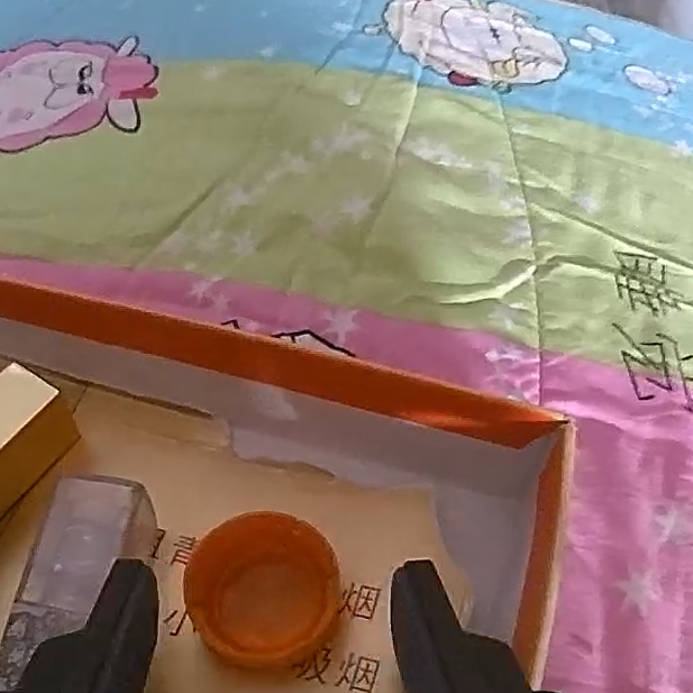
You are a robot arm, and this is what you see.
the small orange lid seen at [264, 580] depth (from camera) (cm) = 13.6
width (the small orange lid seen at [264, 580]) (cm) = 3.0
